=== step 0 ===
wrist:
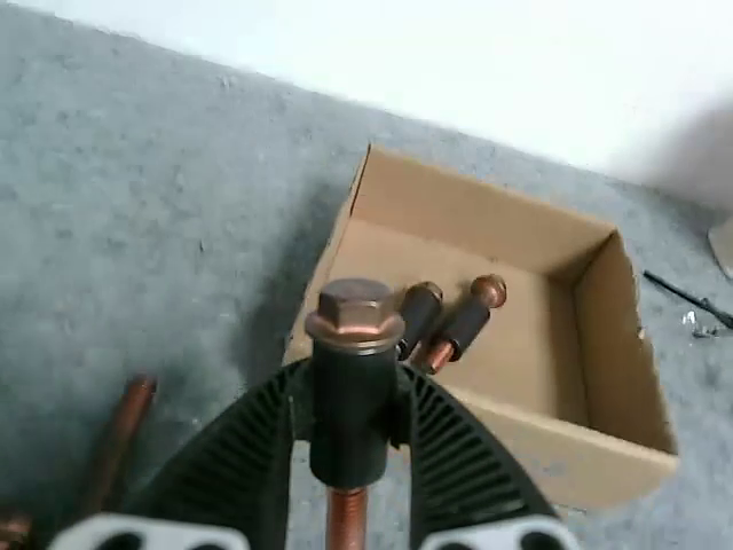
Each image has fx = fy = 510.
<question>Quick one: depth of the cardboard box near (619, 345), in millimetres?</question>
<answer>254 mm.</answer>
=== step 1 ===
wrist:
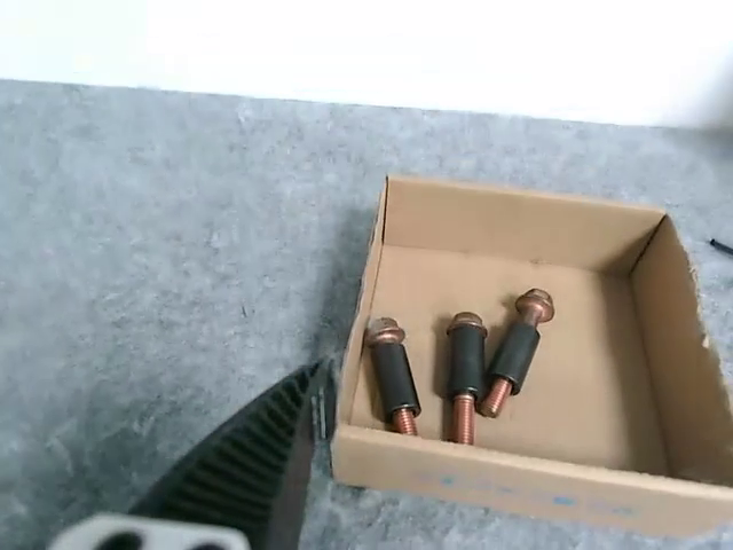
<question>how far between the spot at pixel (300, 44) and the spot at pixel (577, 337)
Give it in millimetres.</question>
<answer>282 mm.</answer>
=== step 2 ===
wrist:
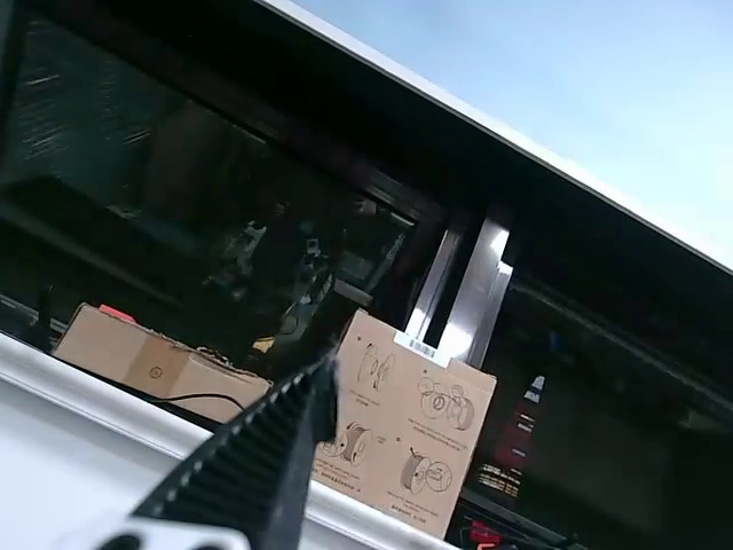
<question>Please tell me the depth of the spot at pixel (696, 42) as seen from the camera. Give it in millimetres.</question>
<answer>865 mm.</answer>
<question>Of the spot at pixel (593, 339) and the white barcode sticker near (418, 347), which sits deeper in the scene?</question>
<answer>The spot at pixel (593, 339).</answer>
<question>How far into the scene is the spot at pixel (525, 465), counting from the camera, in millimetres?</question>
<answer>771 mm.</answer>
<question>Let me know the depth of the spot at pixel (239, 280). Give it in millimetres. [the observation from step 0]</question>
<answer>259 mm.</answer>
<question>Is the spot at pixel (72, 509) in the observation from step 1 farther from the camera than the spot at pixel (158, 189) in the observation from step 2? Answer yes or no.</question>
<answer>No.</answer>
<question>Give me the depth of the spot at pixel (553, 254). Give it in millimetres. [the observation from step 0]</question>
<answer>308 mm.</answer>
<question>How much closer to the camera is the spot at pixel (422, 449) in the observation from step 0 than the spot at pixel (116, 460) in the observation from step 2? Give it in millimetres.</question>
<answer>345 mm.</answer>
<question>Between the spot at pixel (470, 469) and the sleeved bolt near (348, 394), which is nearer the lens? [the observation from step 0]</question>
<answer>The spot at pixel (470, 469).</answer>
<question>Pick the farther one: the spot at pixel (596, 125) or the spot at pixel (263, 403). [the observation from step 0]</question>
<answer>The spot at pixel (596, 125).</answer>
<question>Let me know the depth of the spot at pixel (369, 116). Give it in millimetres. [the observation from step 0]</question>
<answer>415 mm.</answer>
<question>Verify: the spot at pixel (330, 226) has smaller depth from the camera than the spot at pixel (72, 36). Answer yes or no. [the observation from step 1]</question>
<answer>Yes.</answer>
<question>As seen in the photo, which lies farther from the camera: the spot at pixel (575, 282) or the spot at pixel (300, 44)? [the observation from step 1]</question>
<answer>The spot at pixel (300, 44).</answer>
